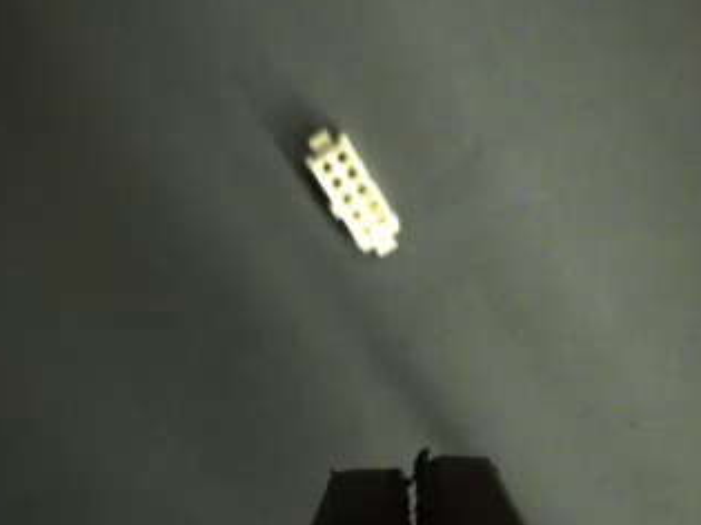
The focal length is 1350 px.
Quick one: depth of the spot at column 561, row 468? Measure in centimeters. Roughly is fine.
33cm

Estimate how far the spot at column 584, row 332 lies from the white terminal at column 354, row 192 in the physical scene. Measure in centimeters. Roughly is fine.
7cm

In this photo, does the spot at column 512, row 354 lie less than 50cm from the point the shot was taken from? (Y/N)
Y

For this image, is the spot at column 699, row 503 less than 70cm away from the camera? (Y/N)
Y

